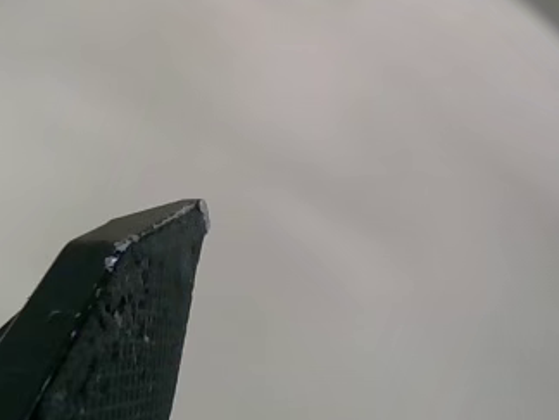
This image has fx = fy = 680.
the surface at (95,320) distance from lens (centimetres) = 7
camera-to-surface at (100,369) distance (centimetres) = 7
the surface at (147,363) to the surface at (100,369) straight line (centimetres) = 1
estimated depth of the surface at (52,301) (centimetres) = 7
true distance the surface at (130,386) to the surface at (95,320) (centimetres) = 1
